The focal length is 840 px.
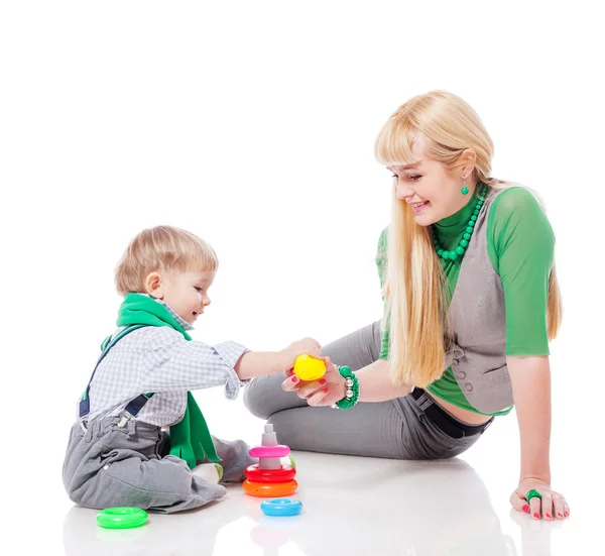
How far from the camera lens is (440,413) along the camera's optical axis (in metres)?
2.60

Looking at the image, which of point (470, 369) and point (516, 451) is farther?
point (516, 451)

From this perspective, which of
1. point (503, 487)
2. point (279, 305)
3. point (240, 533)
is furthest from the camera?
point (279, 305)

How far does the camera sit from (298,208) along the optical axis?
4.32 metres

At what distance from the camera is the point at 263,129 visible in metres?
4.39

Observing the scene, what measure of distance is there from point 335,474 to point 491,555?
0.79 metres

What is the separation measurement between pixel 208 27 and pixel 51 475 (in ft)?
8.33

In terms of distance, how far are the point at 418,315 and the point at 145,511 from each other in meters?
0.90

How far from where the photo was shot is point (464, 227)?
235cm

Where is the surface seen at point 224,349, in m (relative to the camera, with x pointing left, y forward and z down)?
(0.19, 2.10, 0.18)

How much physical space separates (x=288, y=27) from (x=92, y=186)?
1282 millimetres

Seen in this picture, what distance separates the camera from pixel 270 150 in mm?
4371

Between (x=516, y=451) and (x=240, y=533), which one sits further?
(x=516, y=451)

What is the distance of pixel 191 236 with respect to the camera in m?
2.35

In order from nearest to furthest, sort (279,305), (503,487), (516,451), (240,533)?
(240,533) < (503,487) < (516,451) < (279,305)

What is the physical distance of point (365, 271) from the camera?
14.0 feet

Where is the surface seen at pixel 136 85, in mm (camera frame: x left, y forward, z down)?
(836, 4250, -970)

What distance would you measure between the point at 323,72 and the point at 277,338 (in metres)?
1.39

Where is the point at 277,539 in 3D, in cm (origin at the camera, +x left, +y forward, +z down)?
(6, 190, 59)

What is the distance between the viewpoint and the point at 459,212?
2324mm

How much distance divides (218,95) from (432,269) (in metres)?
2.31

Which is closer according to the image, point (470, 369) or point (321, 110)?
point (470, 369)

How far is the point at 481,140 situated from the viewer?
7.41ft
